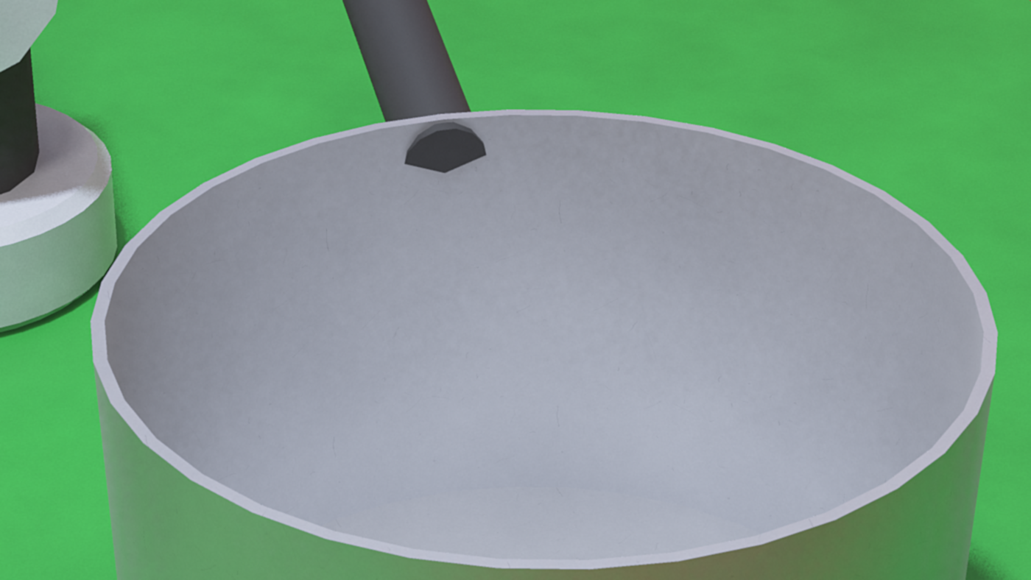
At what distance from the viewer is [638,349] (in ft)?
2.379

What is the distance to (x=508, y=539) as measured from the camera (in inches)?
28.65

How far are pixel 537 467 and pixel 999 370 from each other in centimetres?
15.4

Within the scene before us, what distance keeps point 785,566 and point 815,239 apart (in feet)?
0.518

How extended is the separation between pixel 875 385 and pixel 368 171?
0.450 ft

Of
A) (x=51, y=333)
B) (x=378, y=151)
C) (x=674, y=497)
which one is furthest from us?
(x=51, y=333)

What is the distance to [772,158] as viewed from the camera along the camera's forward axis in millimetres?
682

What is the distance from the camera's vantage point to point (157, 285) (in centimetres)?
64.9

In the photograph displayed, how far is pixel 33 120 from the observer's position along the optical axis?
84.0cm

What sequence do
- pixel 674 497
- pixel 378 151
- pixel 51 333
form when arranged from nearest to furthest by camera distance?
pixel 378 151 → pixel 674 497 → pixel 51 333

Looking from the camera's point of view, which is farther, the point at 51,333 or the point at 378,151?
the point at 51,333

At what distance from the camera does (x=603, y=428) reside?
73.9cm

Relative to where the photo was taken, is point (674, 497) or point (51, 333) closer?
point (674, 497)

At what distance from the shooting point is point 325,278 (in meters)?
0.700

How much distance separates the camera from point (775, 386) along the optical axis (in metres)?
0.709

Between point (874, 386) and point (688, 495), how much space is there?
8.0cm

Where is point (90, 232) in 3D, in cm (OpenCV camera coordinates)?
(-12.9, -1.8, 83.5)

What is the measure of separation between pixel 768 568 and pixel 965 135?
1.427ft

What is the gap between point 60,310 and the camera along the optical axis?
0.838m

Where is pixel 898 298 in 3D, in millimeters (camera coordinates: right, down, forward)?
(92, 2, 662)

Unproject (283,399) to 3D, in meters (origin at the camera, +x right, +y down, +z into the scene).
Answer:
(-0.060, 0.028, 0.707)

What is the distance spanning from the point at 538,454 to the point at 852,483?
9.2cm
